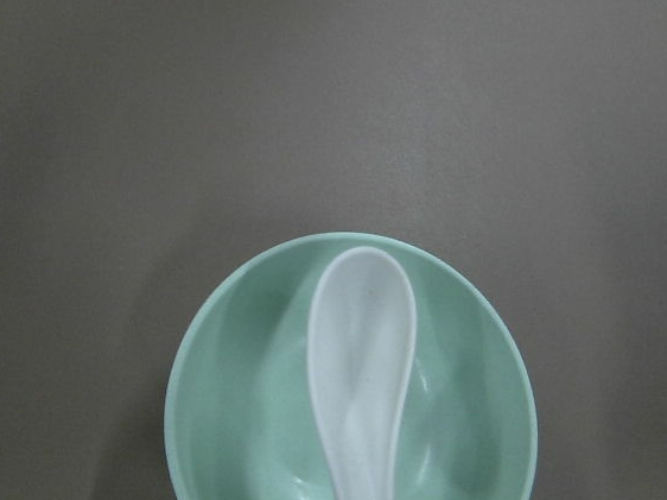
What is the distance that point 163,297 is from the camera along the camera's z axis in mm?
246

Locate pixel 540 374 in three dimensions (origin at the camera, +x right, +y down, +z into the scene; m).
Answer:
(0.103, 0.062, 0.275)

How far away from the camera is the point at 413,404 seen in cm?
24.1

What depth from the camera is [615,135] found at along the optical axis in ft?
1.129

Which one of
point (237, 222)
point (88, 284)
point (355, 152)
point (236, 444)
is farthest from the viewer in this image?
point (355, 152)

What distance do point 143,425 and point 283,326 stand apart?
0.231ft

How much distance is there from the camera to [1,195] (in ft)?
0.806

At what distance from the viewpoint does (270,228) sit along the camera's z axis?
269 millimetres

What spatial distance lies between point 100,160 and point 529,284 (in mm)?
225

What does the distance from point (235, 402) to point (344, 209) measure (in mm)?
112

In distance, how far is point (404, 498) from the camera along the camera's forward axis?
22.8 centimetres

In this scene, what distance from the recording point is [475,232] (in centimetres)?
29.6

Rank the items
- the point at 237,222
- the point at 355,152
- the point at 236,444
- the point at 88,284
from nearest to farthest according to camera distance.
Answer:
the point at 236,444, the point at 88,284, the point at 237,222, the point at 355,152

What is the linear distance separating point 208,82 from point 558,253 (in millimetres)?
209

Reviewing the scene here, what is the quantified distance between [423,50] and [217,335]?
0.725ft

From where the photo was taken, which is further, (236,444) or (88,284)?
(88,284)

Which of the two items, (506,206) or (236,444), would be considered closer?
(236,444)

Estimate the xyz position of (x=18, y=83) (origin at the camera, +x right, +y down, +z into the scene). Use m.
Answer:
(-0.152, -0.080, 0.266)

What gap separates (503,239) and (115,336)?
0.657ft

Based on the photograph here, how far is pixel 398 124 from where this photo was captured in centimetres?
30.9

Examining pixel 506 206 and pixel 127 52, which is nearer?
pixel 127 52

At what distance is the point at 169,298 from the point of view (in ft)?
0.809

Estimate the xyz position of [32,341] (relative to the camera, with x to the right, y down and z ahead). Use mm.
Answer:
(-125, 38, 227)
